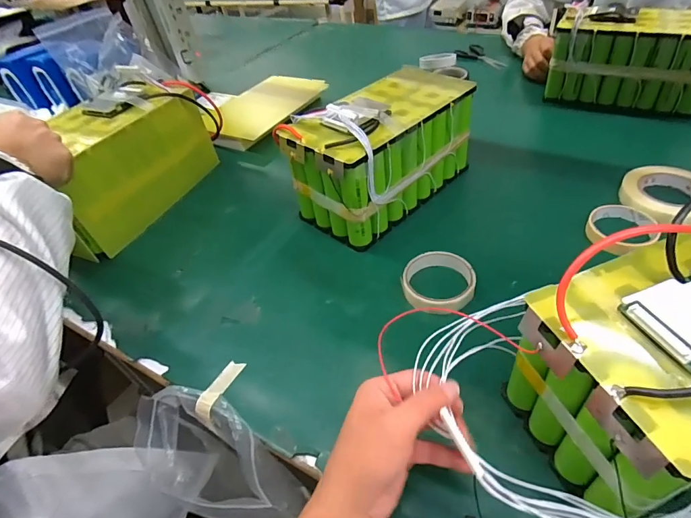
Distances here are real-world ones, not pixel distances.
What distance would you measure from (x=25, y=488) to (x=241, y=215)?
43.4 cm

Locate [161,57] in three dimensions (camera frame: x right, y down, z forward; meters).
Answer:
(-0.409, -0.454, 0.941)

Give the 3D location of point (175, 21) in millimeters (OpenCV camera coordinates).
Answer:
(-365, -517, 903)

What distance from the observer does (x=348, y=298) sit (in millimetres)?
502

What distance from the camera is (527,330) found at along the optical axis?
28.4 cm

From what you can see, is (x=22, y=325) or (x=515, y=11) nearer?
(x=22, y=325)

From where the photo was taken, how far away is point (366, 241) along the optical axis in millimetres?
549

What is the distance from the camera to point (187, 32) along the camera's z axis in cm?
93.9

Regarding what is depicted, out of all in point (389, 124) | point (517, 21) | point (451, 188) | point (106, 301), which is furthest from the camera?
point (517, 21)

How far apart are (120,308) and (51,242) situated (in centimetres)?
17.4

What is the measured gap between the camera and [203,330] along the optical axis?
0.49 metres

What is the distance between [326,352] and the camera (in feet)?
1.48

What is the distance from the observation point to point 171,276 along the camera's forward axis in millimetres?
577

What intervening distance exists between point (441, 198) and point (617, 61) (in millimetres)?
426

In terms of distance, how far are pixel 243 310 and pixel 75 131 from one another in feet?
1.21

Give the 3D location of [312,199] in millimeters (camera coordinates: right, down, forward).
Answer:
(-44, -83, 565)

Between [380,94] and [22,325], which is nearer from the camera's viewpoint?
[22,325]

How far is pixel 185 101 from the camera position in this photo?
0.67 metres

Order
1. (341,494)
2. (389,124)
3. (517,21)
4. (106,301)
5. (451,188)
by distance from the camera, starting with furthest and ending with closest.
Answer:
(517,21) > (451,188) > (106,301) > (389,124) > (341,494)

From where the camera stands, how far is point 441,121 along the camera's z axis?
21.67 inches

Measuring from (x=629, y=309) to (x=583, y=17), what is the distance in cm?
67.8

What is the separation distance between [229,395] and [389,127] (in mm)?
359

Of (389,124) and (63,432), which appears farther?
(63,432)
